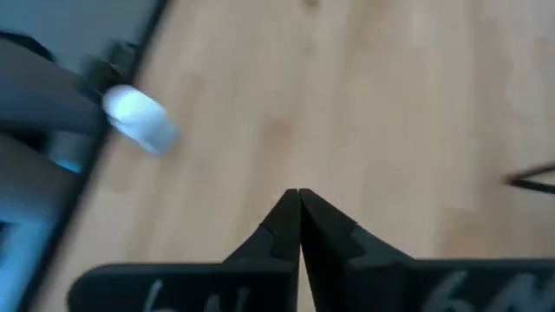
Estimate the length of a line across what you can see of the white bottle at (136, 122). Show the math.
Real size: about 4.7 cm
Endpoints: (127, 135), (153, 100)
Size in the image = sqrt((153 - 127)^2 + (135 - 100)^2) = 44 px
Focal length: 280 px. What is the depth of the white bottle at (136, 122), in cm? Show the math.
Distance from the camera = focal length * real size / size in the image = 280 * 4.7 / 44 = 29.9 cm
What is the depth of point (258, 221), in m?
0.33
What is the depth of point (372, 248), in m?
0.06
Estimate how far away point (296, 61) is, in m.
0.41
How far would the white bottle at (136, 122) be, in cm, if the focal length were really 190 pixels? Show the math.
Distance from the camera = focal length * real size / size in the image = 190 * 4.7 / 44 = 20.3 cm
